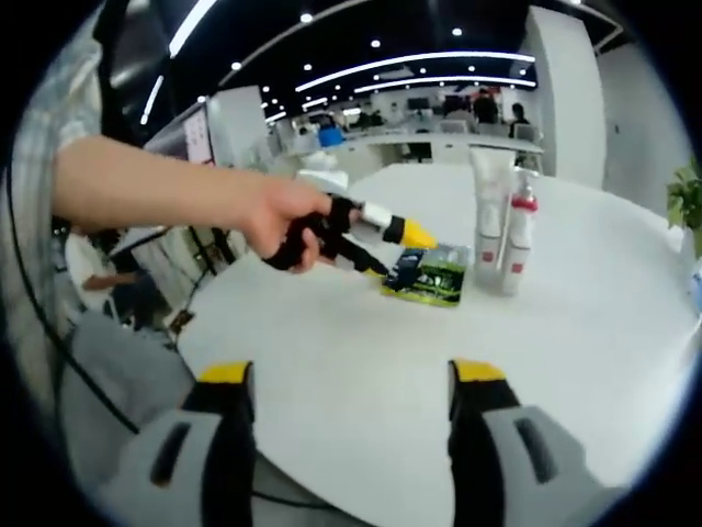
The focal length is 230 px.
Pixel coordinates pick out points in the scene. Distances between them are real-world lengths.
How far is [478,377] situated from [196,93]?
17.571ft

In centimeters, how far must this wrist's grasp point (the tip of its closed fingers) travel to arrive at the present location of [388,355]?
12.5

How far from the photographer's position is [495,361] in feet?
0.639

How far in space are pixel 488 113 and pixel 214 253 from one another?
14.475 ft

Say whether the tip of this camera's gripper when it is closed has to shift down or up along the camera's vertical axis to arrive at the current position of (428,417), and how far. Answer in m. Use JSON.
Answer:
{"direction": "down", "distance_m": 0.089}

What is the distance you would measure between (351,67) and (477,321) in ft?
18.992

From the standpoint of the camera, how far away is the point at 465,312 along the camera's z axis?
26.3 cm

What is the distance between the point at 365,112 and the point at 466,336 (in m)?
5.914

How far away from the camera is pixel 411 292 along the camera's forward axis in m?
0.311

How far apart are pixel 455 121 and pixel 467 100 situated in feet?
5.512

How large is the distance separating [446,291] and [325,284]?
0.619 feet

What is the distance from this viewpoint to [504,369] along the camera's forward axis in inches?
7.23

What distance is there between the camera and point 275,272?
0.429 m

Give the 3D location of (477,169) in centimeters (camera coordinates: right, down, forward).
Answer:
(15.9, -11.6, 24.1)

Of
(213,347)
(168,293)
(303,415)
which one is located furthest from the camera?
(168,293)

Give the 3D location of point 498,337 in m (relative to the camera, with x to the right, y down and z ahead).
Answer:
(0.172, 0.089, 0.218)

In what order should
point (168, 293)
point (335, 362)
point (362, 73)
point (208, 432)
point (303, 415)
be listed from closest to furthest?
point (208, 432), point (303, 415), point (335, 362), point (168, 293), point (362, 73)

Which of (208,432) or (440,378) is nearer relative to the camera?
(208,432)

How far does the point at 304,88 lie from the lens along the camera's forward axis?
4.324 m

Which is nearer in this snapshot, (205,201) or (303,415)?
(205,201)

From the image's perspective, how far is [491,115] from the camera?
108.11 inches

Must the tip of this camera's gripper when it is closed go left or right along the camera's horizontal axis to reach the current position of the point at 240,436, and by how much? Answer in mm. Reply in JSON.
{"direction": "left", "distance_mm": 50}

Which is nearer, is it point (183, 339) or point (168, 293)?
point (183, 339)

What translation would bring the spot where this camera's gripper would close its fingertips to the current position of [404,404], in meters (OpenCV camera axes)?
(0.039, 0.082, 0.058)

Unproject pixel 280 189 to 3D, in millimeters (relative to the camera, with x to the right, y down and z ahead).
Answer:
(-66, -67, 199)

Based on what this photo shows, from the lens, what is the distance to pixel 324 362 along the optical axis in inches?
9.63

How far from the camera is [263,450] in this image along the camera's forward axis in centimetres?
15.6
